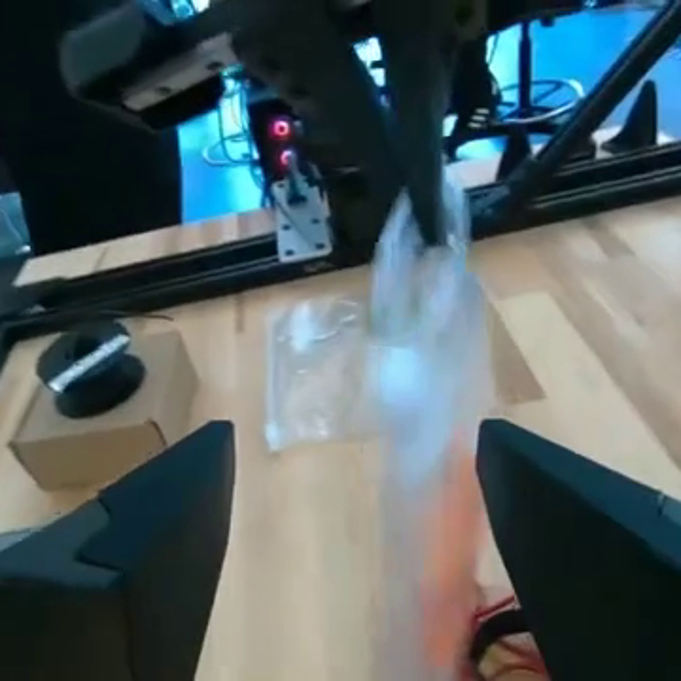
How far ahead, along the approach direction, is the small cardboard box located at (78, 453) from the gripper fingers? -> It's 0.269 m.
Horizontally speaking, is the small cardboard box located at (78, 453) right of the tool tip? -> Nope
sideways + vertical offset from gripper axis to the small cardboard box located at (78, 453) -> Move the gripper 0.167 m left and 0.155 m down.
